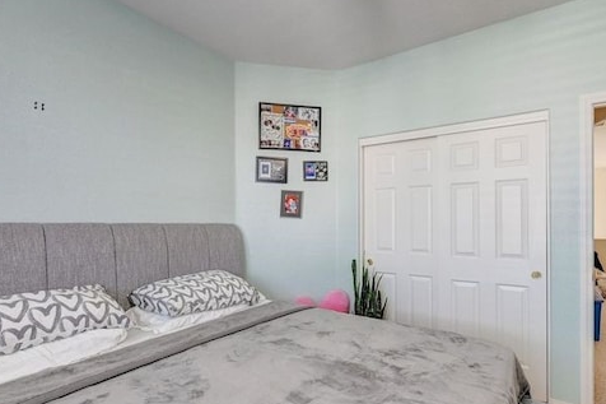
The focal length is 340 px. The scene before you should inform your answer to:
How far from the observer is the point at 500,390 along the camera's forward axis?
109 cm

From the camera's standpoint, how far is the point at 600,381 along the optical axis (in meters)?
2.36

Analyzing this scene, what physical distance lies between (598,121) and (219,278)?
3.22 meters

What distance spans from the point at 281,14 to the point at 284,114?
86 centimetres

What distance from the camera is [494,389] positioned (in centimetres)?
109

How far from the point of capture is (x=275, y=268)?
3123 mm

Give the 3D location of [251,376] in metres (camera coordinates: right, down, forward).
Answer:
(-0.18, 0.62, 1.19)

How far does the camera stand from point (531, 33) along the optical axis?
2.33 metres

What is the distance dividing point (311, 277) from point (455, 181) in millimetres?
1522

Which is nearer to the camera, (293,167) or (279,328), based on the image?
(279,328)

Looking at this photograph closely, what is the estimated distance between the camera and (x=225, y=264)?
277cm

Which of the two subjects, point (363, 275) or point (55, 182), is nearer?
point (55, 182)

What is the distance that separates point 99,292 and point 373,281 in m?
2.08

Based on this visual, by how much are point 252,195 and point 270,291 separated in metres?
0.88

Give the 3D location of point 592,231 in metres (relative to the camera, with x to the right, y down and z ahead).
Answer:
(1.85, 0.19, 2.03)

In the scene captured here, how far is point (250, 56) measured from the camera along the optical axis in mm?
3096

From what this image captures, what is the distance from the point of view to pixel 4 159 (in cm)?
190

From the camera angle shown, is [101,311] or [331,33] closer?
[101,311]

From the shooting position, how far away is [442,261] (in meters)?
2.66

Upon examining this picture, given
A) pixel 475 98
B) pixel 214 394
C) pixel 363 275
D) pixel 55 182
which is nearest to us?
pixel 214 394

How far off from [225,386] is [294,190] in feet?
7.24

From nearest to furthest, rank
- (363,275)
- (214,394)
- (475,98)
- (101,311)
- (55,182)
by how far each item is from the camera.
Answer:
(214,394) < (101,311) < (55,182) < (475,98) < (363,275)

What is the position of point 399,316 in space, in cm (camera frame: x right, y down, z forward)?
(84, 100, 286)
